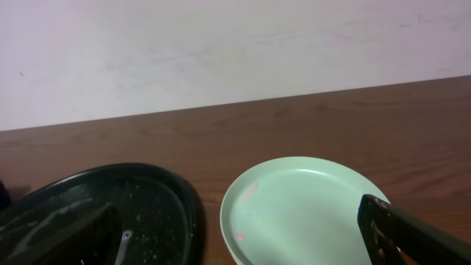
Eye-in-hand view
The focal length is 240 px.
Q1. How far does the arm still need to advance before the fingertips are even with the plate at column 291, row 199?
[A] 47.4 cm
[B] 28.3 cm
[C] 79.6 cm
[D] 16.9 cm
A1. D

Q2. State whether the plate at column 291, row 199 appears left or right of the gripper.
[A] right
[B] left
A2. A

